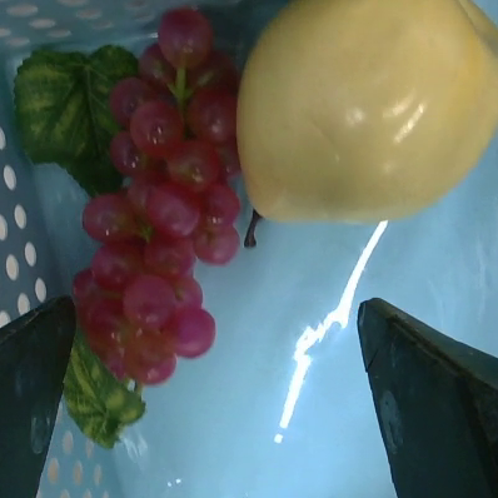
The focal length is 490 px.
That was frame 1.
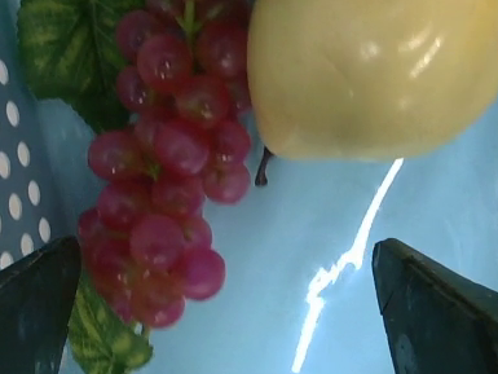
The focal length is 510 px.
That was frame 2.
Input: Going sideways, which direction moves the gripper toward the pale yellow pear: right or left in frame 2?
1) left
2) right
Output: 2) right
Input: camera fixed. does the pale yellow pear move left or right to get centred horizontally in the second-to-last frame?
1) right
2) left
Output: 2) left
